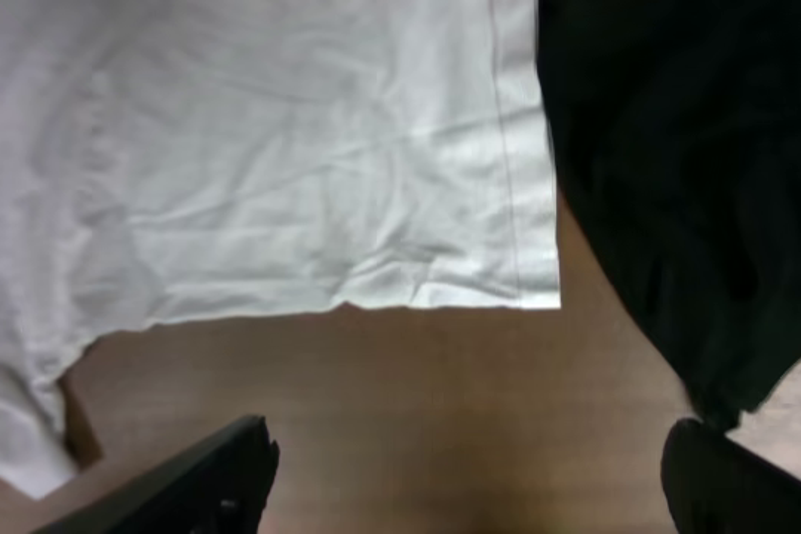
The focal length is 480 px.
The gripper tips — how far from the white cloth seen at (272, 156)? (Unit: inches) Around 11in, I'd say.
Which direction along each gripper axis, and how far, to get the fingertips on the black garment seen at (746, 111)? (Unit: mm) It's 138mm to the right, 42mm up and 178mm forward in the gripper's frame.
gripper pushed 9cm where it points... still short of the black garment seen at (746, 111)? Yes
